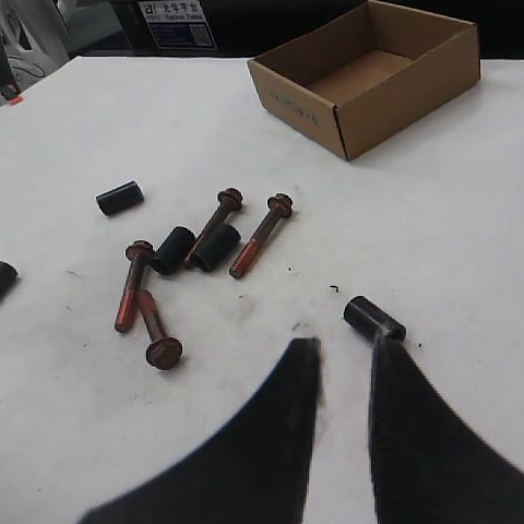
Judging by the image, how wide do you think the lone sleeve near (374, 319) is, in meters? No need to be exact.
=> That'd be about 0.02 m.
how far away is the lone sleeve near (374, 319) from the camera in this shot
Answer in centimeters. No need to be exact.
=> About 29 cm.
